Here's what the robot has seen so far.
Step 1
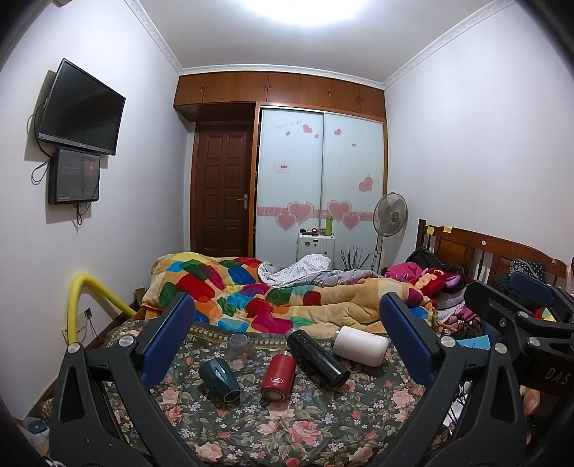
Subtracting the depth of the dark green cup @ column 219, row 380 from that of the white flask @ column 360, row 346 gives 0.1 m.
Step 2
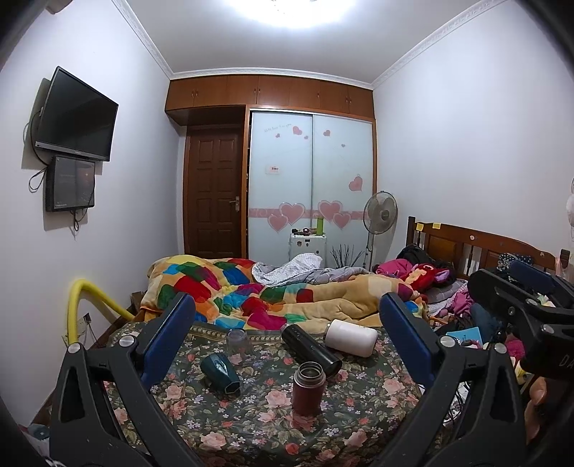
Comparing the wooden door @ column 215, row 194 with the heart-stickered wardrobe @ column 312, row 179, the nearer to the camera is the heart-stickered wardrobe.
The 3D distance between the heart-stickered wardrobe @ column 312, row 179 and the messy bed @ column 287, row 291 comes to 1.6 m.
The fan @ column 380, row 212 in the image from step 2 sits 2.0 m from the camera.
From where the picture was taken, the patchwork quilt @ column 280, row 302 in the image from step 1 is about 1.0 m away.
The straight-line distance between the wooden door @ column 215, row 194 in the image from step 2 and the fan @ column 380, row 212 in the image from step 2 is 2.1 m.
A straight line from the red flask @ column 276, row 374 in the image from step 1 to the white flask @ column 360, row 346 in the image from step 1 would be 0.2 m long.
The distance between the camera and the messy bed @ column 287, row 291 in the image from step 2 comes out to 1.1 m.
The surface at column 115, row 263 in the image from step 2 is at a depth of 1.3 m.
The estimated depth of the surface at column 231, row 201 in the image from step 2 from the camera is 2.9 m.
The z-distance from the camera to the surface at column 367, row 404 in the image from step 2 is 0.3 m.
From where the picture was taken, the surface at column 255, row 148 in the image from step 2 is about 2.3 m away.
